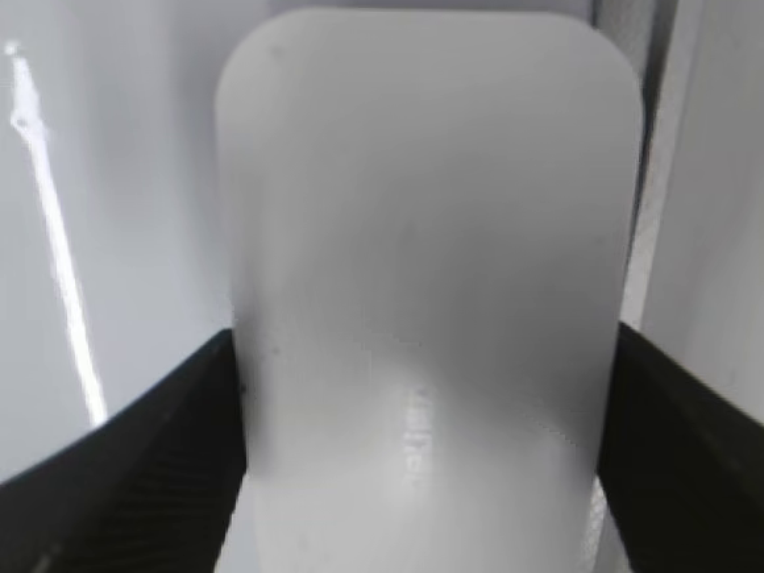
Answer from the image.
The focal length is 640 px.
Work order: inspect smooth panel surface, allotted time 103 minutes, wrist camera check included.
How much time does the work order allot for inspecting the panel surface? 103 minutes
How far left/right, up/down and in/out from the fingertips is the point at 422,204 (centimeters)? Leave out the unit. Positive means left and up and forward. 0.0, 3.9, -1.4
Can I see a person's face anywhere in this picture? No, there is no face in view.
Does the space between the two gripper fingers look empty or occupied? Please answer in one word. Occupied
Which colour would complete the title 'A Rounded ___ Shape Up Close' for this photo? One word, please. Gray
